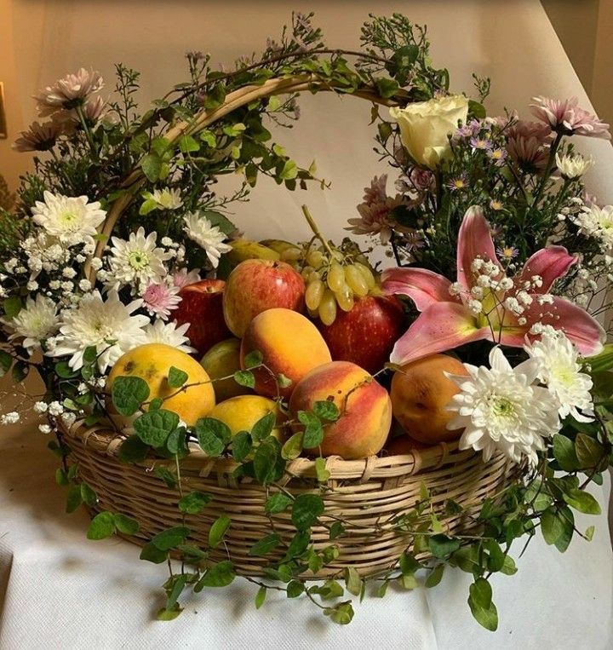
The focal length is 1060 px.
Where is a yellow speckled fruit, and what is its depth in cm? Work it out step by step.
Pixel: (157, 379)
Edge pixels: (125, 353), (214, 405)
Size in pixels = √((214 − 125)² + (405 − 353)²) = 103 px
Actual size ≈ 8.0 cm
Depth = focal length × actual size ÷ size in pixels = 1060 × 8.0 ÷ 103 = 82.3 cm
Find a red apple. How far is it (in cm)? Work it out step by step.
Pixel: (365, 331)
Edge pixels: (330, 353), (402, 309)
Size in pixels = √((402 − 330)² + (353 − 309)²) = 84 px
Actual size ≈ 7.0 cm
Depth = focal length × actual size ÷ size in pixels = 1060 × 7.0 ÷ 84 = 88.3 cm
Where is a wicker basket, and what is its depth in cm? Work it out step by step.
Pixel: (246, 500)
Edge pixels: (103, 227), (386, 568)
Size in pixels = √((386 − 103)² + (568 − 227)²) = 443 px
Actual size ≈ 33.7 cm
Depth = focal length × actual size ÷ size in pixels = 1060 × 33.7 ÷ 443 = 80.6 cm
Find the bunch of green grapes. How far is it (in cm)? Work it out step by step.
Pixel: (331, 278)
Edge pixels: (284, 250), (363, 296)
Size in pixels = √((363 − 284)² + (296 − 250)²) = 91 px
Actual size ≈ 7.7 cm
Depth = focal length × actual size ÷ size in pixels = 1060 × 7.7 ÷ 91 = 89.7 cm
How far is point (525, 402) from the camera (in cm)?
75.7
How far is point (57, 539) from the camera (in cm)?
87.6
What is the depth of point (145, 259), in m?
0.89
